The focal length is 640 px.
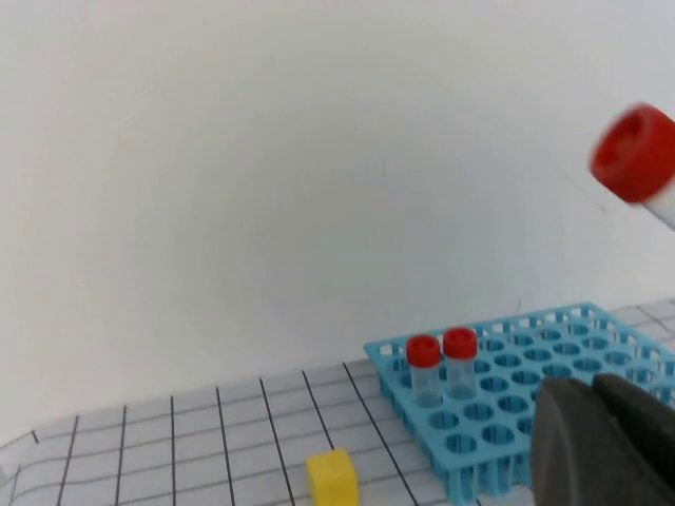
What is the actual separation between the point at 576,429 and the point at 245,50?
1.933ft

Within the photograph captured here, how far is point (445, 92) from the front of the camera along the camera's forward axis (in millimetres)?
683

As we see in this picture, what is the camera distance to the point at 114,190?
639 millimetres

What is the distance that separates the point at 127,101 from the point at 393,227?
307mm

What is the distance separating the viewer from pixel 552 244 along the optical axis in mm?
784

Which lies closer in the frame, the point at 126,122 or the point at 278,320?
the point at 126,122

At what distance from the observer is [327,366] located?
0.770 metres

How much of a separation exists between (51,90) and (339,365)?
16.76 inches

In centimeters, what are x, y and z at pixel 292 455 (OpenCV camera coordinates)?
(-4.5, 18.9, 61.8)

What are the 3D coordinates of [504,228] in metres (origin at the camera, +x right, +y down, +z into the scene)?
(0.195, -0.037, 0.759)

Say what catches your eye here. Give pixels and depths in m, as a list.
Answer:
- blue rack (506,389): 0.596 m
- yellow cube (330,477): 0.530 m

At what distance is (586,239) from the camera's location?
0.794m

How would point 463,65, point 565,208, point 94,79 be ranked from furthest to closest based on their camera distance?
point 565,208, point 463,65, point 94,79

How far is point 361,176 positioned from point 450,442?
0.970 feet

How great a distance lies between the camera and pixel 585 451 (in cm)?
8.6

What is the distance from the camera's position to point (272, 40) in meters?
0.624

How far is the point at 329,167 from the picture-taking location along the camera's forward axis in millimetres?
682

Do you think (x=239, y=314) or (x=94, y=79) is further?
(x=239, y=314)
